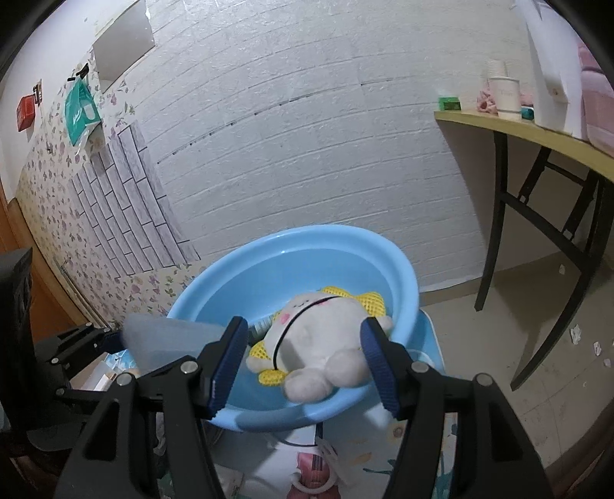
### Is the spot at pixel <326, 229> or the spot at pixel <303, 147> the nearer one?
the spot at pixel <326, 229>

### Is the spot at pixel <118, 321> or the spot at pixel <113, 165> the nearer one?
the spot at pixel <113, 165>

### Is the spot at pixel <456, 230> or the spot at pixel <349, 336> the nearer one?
the spot at pixel <349, 336>

